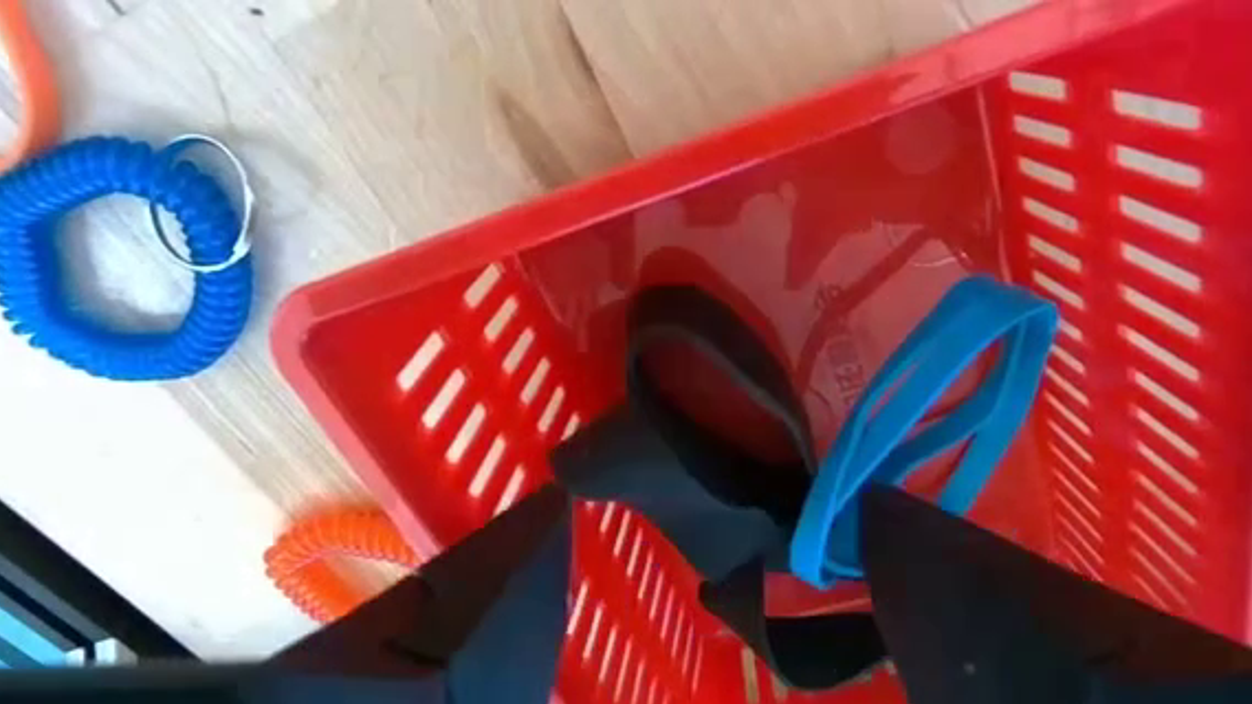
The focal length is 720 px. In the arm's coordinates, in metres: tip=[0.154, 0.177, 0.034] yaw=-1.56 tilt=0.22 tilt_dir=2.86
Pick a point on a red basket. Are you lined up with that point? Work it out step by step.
Red basket: pixel (1079, 155)
Going straight down, the gripper lands at: (724, 363)
Offset right in the image: about 0.048 m
Offset up in the image: about 0.048 m
Image right, in the arm's axes = (cos(yaw), sin(yaw)) = (cos(-1.56), sin(-1.56)) = (0.011, -1.000)
Image up, in the arm's axes = (-sin(yaw), cos(yaw)) = (1.000, 0.011)
Move = offset right * image right + offset up * image up = 0.048 * (0.011, -1.000) + 0.048 * (1.000, 0.011) = (0.049, -0.047) m
New position = tip + move = (0.154, 0.177) + (0.049, -0.047) = (0.203, 0.130) m
Distance to move = sqrt(0.049^2 + (-0.047)^2) = 0.068 m
Lined up (within 0.02 m)? 0.068 >= 0.02, so no
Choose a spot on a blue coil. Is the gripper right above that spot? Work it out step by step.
Blue coil: pixel (91, 168)
Going straight down, the gripper lands at: (724, 363)
Offset right in the image: about -0.113 m
Offset up in the image: about 0.040 m
Image right, in the arm's axes = (cos(yaw), sin(yaw)) = (cos(-1.56), sin(-1.56)) = (0.011, -1.000)
Image up, in the arm's axes = (-sin(yaw), cos(yaw)) = (1.000, 0.011)
Move = offset right * image right + offset up * image up = -0.113 * (0.011, -1.000) + 0.040 * (1.000, 0.011) = (0.039, 0.113) m
New position = tip + move = (0.154, 0.177) + (0.039, 0.113) = (0.193, 0.290) m
Distance to move = sqrt(0.039^2 + 0.113^2) = 0.120 m
Lined up (within 0.02 m)? 0.120 >= 0.02, so no
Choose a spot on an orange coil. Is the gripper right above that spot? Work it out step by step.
Orange coil: pixel (339, 529)
Going straight down, the gripper lands at: (724, 363)
Offset right in the image: about -0.092 m
Offset up in the image: about -0.048 m
Image right, in the arm's axes = (cos(yaw), sin(yaw)) = (cos(-1.56), sin(-1.56)) = (0.011, -1.000)
Image up, in the arm's axes = (-sin(yaw), cos(yaw)) = (1.000, 0.011)
Move = offset right * image right + offset up * image up = -0.092 * (0.011, -1.000) + (-0.048) * (1.000, 0.011) = (-0.049, 0.091) m
New position = tip + move = (0.154, 0.177) + (-0.049, 0.091) = (0.105, 0.268) m
Distance to move = sqrt((-0.049)^2 + 0.091^2) = 0.103 m
Lined up (within 0.02 m)? 0.103 >= 0.02, so no
